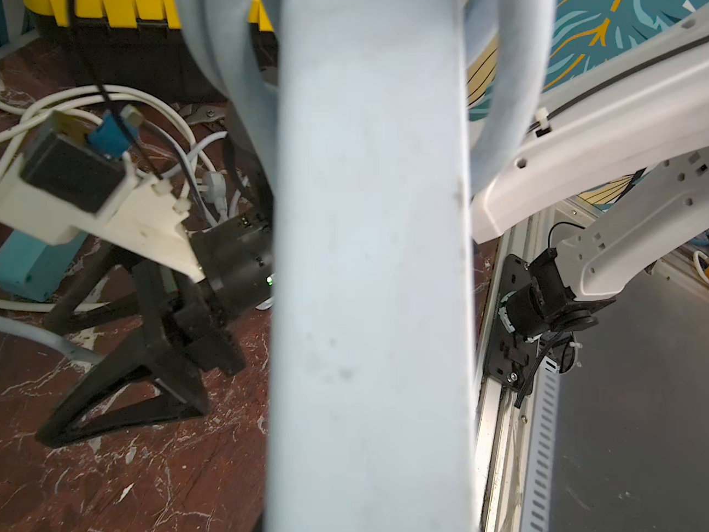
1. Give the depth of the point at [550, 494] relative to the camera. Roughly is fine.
45 centimetres
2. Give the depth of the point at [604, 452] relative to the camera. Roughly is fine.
50 centimetres
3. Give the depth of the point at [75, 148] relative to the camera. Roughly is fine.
17 centimetres
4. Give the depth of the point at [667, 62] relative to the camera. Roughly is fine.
19 centimetres
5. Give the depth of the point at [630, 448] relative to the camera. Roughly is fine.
51 centimetres
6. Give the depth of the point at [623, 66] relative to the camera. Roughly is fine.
20 centimetres
